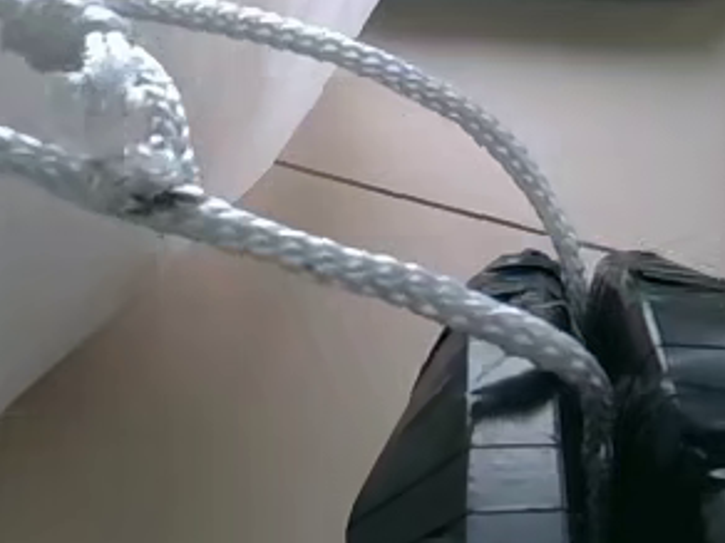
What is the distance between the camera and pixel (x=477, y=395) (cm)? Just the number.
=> 6.8
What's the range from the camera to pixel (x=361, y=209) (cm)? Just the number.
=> 24.1
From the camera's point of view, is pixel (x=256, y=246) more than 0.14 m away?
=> no
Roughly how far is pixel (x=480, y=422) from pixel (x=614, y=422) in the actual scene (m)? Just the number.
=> 0.012
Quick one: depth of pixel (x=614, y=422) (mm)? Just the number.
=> 72
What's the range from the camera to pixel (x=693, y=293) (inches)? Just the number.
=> 3.0
